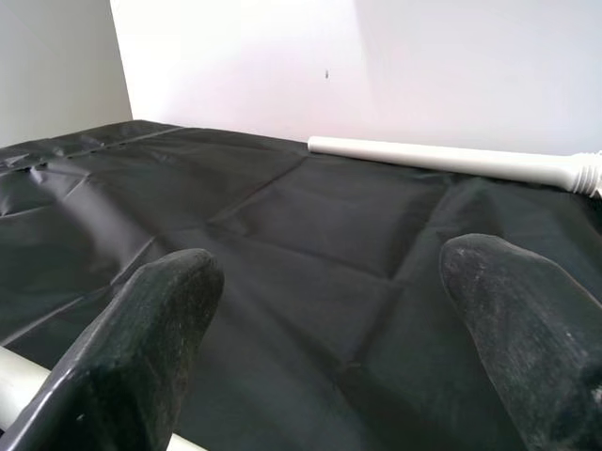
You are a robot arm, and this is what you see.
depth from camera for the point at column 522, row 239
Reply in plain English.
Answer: 0.361 m or so.
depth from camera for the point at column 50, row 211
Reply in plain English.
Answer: 0.379 m or so.
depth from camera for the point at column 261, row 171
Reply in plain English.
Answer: 0.552 m or so.
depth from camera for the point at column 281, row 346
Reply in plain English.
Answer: 0.224 m or so.
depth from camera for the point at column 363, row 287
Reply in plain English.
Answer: 0.287 m or so.
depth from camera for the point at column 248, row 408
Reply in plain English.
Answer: 0.183 m or so.
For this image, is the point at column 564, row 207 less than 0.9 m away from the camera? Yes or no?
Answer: yes
